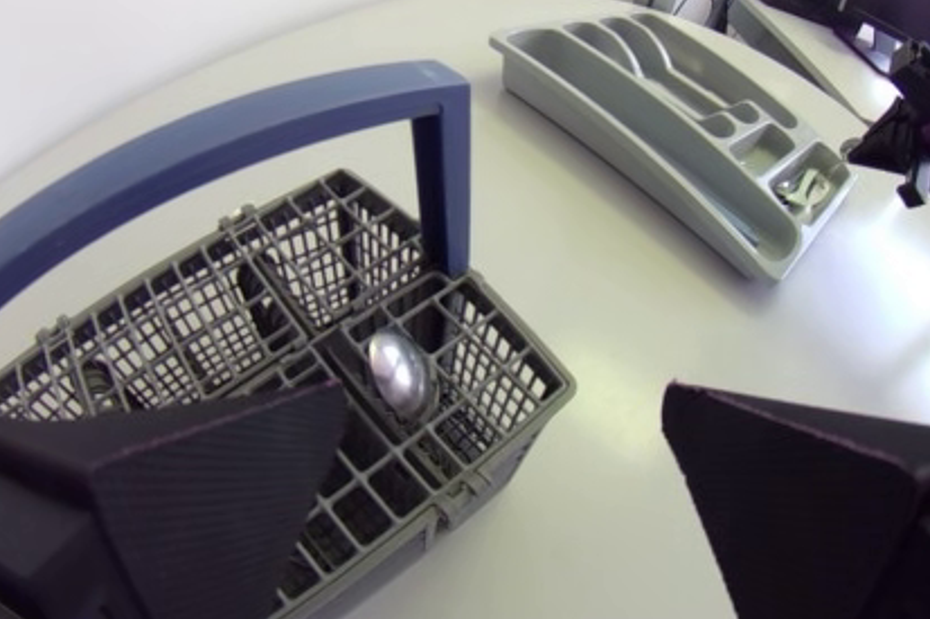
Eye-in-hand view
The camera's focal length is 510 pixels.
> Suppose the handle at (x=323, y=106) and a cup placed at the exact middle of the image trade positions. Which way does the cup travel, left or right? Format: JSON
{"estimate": "left"}
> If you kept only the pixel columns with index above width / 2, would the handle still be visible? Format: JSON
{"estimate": "no"}
